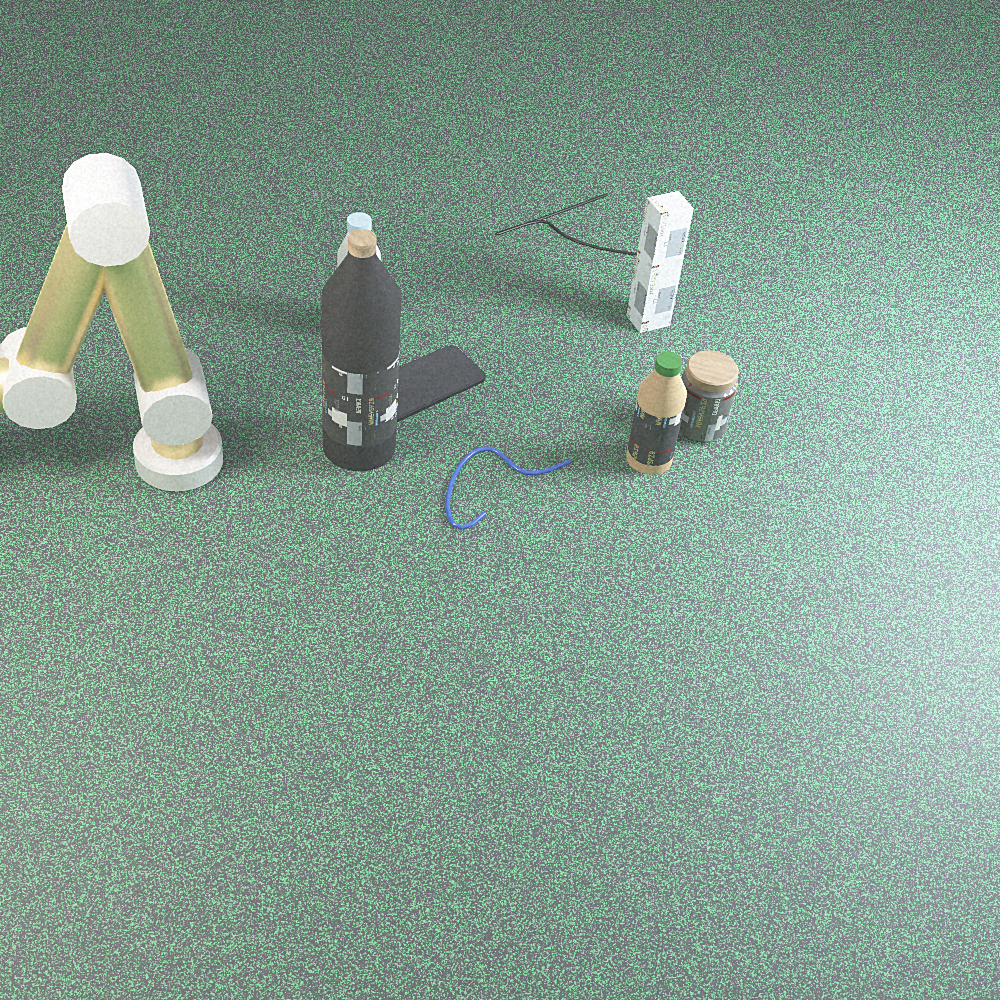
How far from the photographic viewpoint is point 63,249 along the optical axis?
1.583m

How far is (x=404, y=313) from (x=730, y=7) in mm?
1016

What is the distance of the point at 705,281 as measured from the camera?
2.161 m

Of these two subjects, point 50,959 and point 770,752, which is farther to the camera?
point 770,752

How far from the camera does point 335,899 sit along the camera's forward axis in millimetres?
1469

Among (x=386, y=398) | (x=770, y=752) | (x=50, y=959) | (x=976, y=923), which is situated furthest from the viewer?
(x=386, y=398)

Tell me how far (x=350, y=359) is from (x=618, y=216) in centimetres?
66.8

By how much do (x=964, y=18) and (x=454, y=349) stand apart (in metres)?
1.301

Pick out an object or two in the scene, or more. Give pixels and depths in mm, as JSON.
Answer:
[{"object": "box", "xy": [659, 261], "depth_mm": 1991}, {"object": "phone", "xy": [435, 380], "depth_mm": 1966}]

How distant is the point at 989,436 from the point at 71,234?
3.776ft

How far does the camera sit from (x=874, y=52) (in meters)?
2.625

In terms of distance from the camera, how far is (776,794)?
158.7cm

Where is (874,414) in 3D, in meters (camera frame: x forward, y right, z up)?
(1.997, 0.479, 0.109)

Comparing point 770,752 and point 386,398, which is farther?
point 386,398

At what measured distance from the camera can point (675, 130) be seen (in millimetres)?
2416

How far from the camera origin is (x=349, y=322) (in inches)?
66.66

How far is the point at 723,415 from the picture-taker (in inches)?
75.07

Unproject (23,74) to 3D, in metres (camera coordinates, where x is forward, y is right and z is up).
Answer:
(2.387, -0.728, 0.650)
